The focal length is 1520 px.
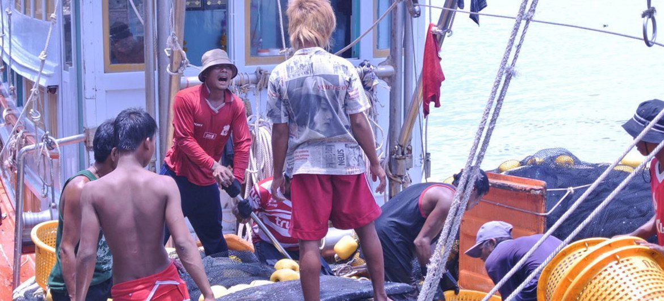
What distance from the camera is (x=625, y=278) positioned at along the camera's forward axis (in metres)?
5.47

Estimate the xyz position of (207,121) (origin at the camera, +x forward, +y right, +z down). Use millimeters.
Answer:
(10062, -819, -189)

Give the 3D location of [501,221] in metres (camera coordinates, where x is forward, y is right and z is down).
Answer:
(9.75, 1.09, 0.46)

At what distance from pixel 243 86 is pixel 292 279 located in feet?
13.0

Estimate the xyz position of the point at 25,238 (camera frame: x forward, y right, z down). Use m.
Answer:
(10.77, -2.16, 0.62)

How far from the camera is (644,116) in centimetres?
673

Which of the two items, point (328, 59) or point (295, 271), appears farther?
point (295, 271)

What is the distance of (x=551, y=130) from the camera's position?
45.6 meters

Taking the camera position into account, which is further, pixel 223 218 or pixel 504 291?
pixel 223 218

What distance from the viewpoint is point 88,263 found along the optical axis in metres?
6.16

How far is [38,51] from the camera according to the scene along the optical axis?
16.1m

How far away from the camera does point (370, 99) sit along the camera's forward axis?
13.3m

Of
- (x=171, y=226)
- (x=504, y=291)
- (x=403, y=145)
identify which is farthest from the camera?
(x=403, y=145)

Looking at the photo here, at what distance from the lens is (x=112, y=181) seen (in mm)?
6141

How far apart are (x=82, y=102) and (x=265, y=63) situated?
6.65 ft

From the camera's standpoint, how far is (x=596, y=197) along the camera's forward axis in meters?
11.0

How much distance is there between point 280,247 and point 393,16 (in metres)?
2.24

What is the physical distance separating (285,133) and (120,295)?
1.32 m

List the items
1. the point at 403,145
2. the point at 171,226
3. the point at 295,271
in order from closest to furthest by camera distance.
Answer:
1. the point at 171,226
2. the point at 295,271
3. the point at 403,145

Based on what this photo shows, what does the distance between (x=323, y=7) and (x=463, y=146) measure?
1393 inches

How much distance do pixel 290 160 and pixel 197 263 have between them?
1.20m

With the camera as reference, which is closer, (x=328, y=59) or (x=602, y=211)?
(x=328, y=59)

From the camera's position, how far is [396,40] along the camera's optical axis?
39.5 ft
